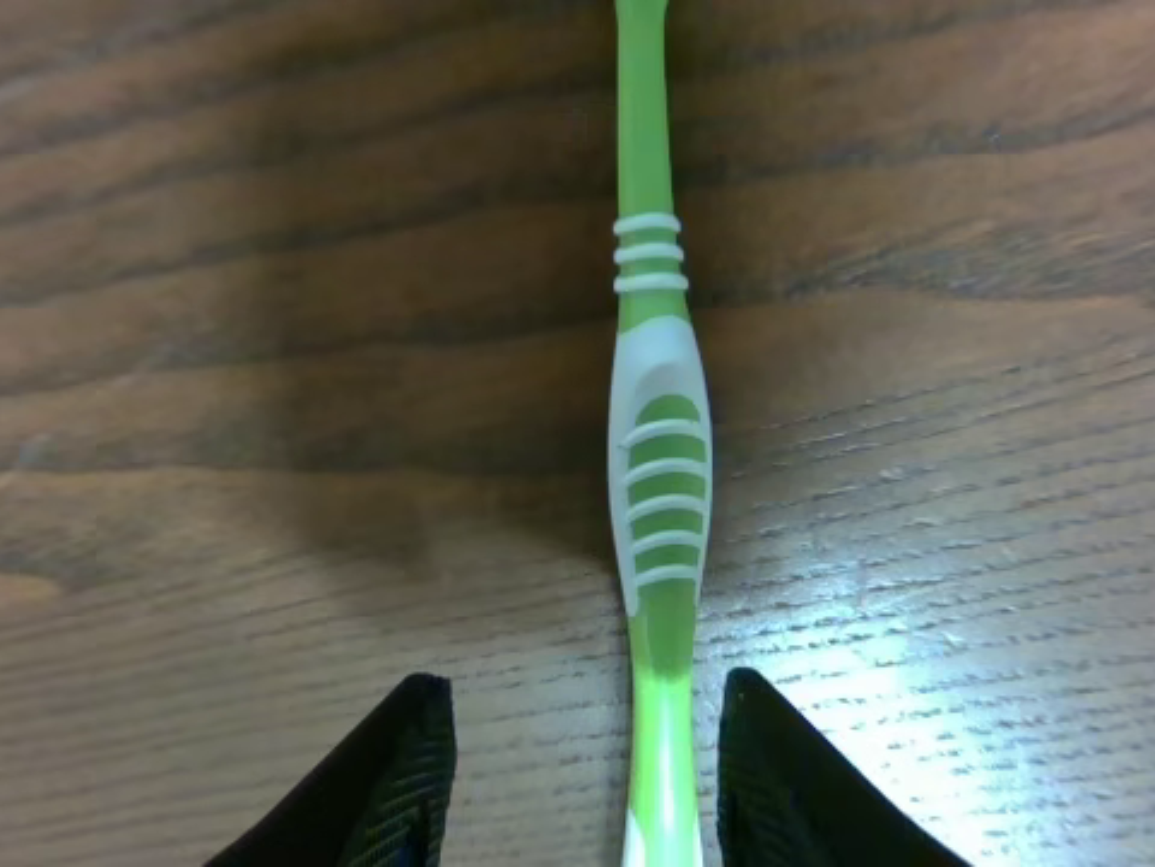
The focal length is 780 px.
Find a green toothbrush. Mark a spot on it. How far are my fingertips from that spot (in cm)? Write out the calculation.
Where the fingertips would meet: at (555, 712), depth ~ 9.5 cm
Green toothbrush: at (658, 437), depth ~ 9.6 cm
Forward = object depth - fingertip depth = 9.6 - 9.5 = 0.1 cm
Right of the fingertips ~ 1.3 cm
Down from the fingertips ~ -3.4 cm
Total distance = sqrt(forward**2 + right**2 + down**2) = sqrt(0.1**2 + 1.3**2 + (-3.4)**2) = 3.6 cm
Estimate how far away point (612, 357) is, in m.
0.106
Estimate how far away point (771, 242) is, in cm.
10.0
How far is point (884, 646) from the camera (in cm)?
11.2
